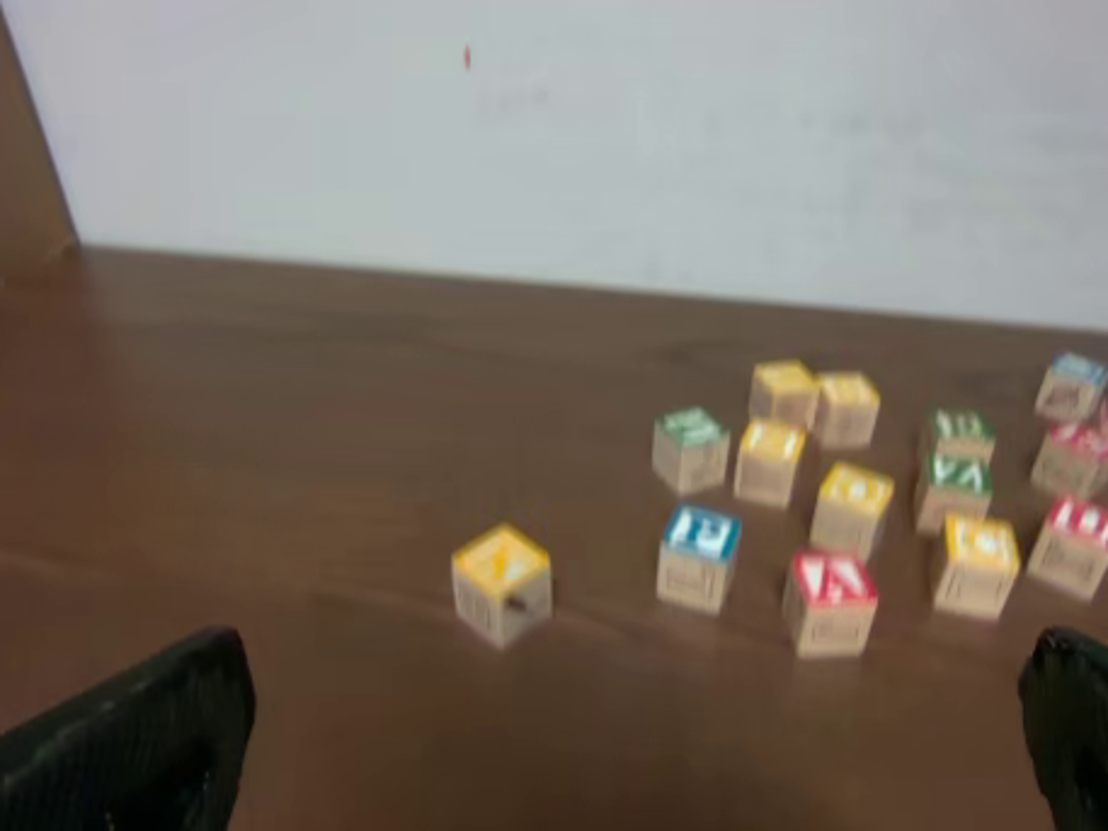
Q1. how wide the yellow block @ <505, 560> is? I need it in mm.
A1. 29 millimeters

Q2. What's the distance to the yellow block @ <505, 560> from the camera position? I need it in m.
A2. 0.322 meters

